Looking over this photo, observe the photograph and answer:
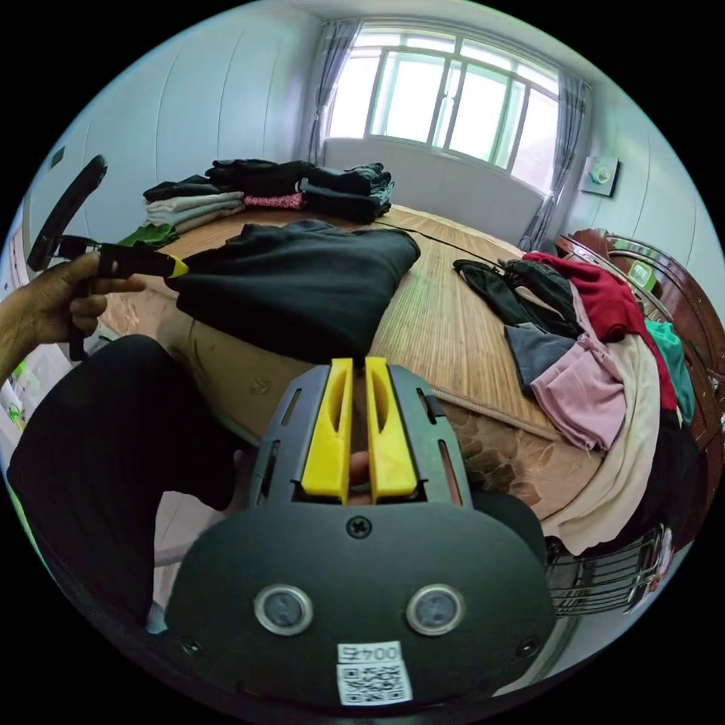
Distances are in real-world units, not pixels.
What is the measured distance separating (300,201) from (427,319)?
0.864 meters

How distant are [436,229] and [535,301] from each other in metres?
0.719

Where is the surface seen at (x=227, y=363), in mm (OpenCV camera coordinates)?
(-196, -4, 266)

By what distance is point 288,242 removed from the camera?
0.306m

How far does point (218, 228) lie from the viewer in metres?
0.572

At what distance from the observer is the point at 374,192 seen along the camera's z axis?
72.5 cm

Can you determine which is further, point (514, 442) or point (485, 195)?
point (485, 195)

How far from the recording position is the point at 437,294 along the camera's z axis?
417 mm

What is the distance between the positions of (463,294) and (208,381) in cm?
55.4

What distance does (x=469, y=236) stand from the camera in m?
1.095

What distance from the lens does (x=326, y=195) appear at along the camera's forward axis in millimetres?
707

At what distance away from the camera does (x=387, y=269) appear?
0.921 feet

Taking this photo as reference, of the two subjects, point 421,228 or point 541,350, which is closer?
point 541,350

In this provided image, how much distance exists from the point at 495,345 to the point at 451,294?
0.164 metres

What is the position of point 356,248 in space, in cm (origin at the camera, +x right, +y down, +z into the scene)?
(-1.1, -17.7, 29.0)

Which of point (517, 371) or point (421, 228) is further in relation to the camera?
point (421, 228)

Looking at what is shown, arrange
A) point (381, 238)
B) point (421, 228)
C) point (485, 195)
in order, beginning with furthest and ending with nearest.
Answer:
point (485, 195) > point (421, 228) > point (381, 238)

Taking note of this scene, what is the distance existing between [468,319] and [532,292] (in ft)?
1.136

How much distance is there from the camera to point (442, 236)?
845 mm

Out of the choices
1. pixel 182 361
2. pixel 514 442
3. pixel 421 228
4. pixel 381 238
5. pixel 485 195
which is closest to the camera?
pixel 514 442

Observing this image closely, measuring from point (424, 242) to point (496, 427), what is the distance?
29.21 inches

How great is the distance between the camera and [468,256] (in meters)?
0.709

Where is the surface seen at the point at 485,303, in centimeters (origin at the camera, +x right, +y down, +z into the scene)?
(28.9, -14.9, 44.1)
